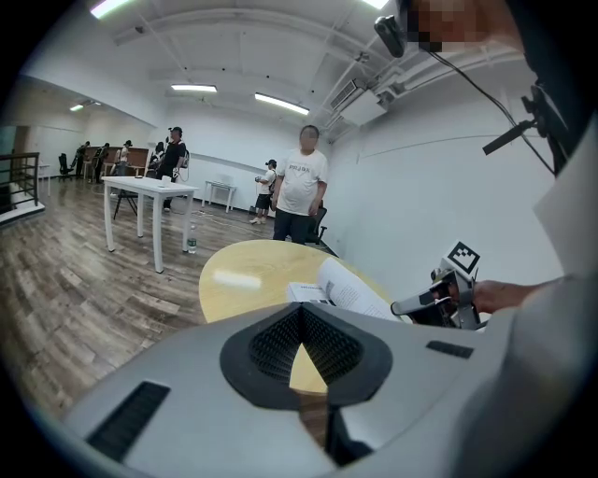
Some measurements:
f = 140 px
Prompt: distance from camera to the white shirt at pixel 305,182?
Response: It's roughly 1.38 m from the lens.

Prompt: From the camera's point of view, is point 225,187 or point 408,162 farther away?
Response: Point 225,187, by depth.

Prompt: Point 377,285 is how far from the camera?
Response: Somewhere near 0.50 m.

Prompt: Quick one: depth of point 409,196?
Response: It's roughly 1.46 m from the lens.

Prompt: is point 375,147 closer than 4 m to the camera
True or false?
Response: true

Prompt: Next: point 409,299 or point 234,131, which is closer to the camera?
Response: I'd say point 409,299.

